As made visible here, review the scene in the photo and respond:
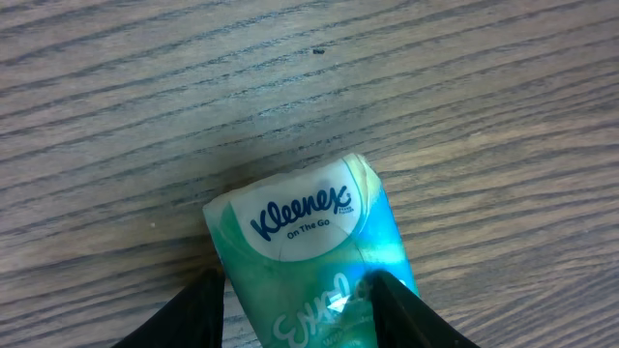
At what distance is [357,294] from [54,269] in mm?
101

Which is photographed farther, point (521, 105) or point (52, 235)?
point (521, 105)

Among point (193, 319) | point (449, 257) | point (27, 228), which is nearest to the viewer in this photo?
point (193, 319)

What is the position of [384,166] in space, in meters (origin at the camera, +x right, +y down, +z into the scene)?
(0.030, -0.002, 0.123)

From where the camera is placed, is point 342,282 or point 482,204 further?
point 482,204

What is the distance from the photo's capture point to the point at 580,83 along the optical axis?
137mm

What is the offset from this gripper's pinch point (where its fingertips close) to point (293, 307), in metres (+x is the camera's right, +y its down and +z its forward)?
(-0.003, 0.001, -0.012)

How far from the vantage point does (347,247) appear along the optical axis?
86 millimetres

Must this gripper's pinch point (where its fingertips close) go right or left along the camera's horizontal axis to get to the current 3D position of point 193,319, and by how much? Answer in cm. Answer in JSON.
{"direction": "left", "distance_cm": 2.5}

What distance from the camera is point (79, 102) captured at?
10.6cm

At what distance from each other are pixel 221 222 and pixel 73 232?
0.06m

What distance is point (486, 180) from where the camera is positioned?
13.0 centimetres

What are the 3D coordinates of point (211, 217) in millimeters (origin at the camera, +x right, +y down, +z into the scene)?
(-27, 13, 87)

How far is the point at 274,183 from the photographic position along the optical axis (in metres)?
0.09

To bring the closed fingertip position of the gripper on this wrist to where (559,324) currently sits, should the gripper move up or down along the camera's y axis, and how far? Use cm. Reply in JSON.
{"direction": "down", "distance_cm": 3.2}

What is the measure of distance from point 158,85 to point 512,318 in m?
0.17

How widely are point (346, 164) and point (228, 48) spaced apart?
2.49 inches

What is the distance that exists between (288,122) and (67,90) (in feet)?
0.25

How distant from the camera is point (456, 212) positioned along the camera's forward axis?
0.13 meters

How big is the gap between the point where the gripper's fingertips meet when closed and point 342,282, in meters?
0.01

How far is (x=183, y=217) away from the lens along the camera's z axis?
0.11 m

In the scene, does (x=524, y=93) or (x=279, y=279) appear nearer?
(x=279, y=279)

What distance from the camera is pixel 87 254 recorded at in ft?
0.35

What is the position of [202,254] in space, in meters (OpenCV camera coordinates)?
(-0.038, 0.030, 0.113)

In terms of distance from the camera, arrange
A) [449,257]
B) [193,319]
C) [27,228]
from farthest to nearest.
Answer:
[449,257]
[27,228]
[193,319]

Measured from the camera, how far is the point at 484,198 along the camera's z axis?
0.426ft

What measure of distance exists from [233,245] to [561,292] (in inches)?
5.71
